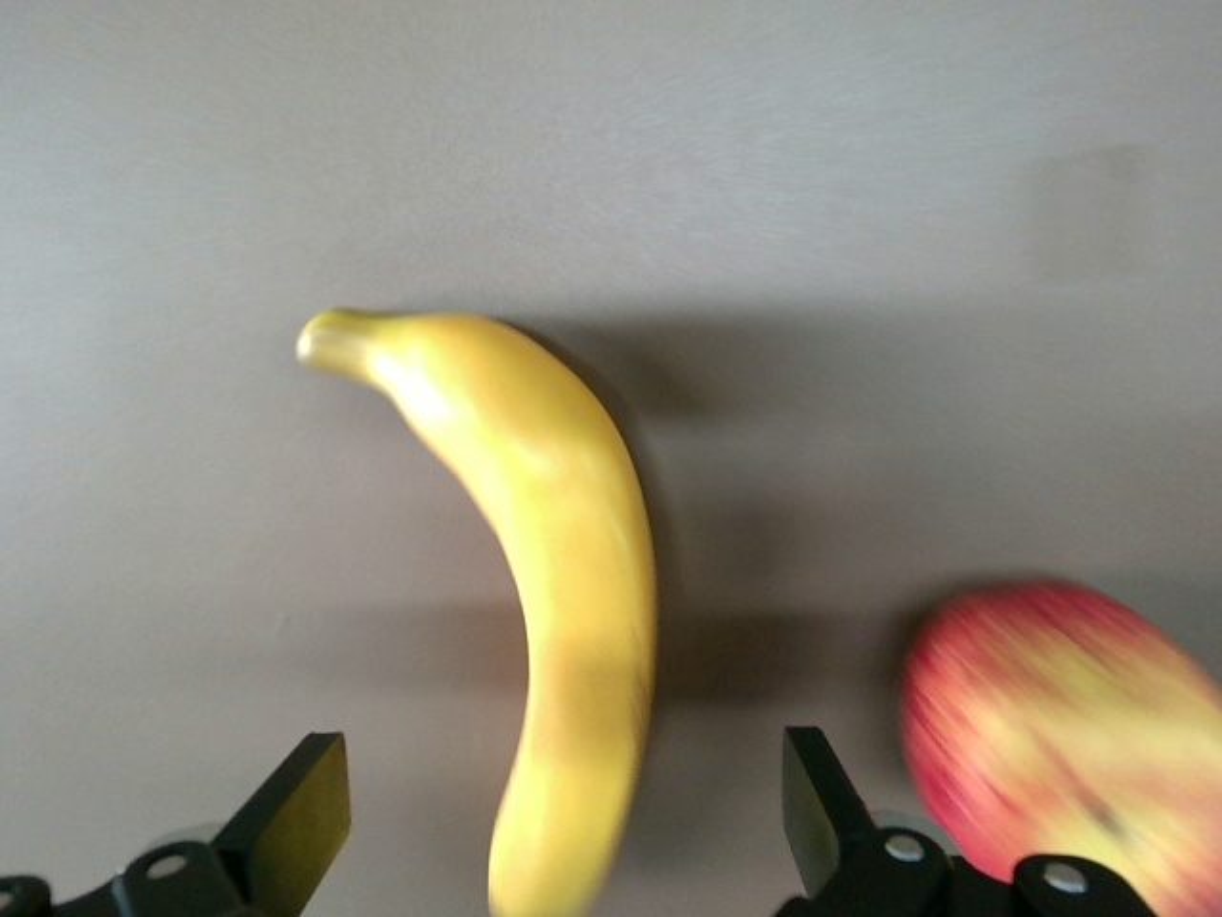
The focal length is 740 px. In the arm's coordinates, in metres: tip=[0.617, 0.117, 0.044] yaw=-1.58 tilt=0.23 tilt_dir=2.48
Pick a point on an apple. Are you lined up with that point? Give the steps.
Apple: pixel (1062, 726)
Spot straight below the gripper: (587, 694)
Error right in the picture ≈ 0.104 m
Error up in the picture ≈ 0.009 m, after correcting for the viewing angle (in raw pixels, the point is below the landing spot)
Picture right, in the arm's axes = (cos(yaw), sin(yaw)) = (cos(-1.58), sin(-1.58)) = (-0.009, -1.000)
Picture up, in the arm's axes = (-sin(yaw), cos(yaw)) = (1.000, -0.009)
Move = error right × picture right + error up × picture up = 0.104 × (-0.009, -1.000) + 0.009 × (1.000, -0.009) = (0.008, -0.104) m
Goal = tip + move = (0.617, 0.117) + (0.008, -0.104) = (0.625, 0.013) m
Length of the move = √(0.008² + (-0.104)²) = 0.104 m
Lined up (within 0.02 m)? 0.104 ≥ 0.02, so no
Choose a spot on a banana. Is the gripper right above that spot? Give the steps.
Banana: pixel (499, 409)
Spot straight below the gripper: (587, 694)
Error right in the picture ≈ -0.021 m
Error up in the picture ≈ 0.070 m
Picture right, in the arm's axes = (cos(yaw), sin(yaw)) = (cos(-1.58), sin(-1.58)) = (-0.009, -1.000)
Picture up, in the arm's axes = (-sin(yaw), cos(yaw)) = (1.000, -0.009)
Move = error right × picture right + error up × picture up = -0.021 × (-0.009, -1.000) + 0.070 × (1.000, -0.009) = (0.070, 0.020) m
Goal = tip + move = (0.617, 0.117) + (0.070, 0.020) = (0.687, 0.137) m
Length of the move = √(0.070² + 0.020²) = 0.073 m
Lined up (within 0.02 m)? 0.073 ≥ 0.02, so no
